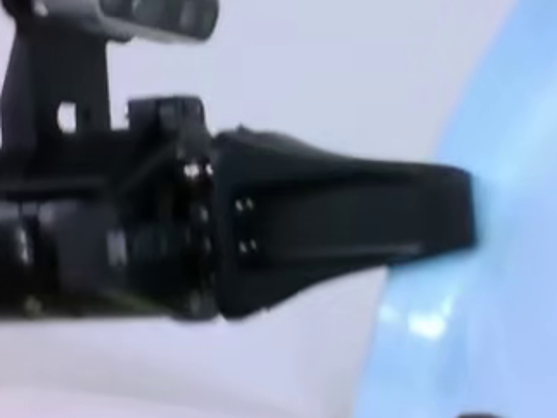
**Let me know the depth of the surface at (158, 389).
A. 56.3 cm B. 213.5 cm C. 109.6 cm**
C

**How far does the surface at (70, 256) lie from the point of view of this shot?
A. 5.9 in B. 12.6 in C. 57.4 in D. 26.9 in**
B

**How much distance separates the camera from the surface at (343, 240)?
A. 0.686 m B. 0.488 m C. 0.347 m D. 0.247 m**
C

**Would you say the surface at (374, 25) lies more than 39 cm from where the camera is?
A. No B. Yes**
B

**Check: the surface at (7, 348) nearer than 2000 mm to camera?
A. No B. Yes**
B

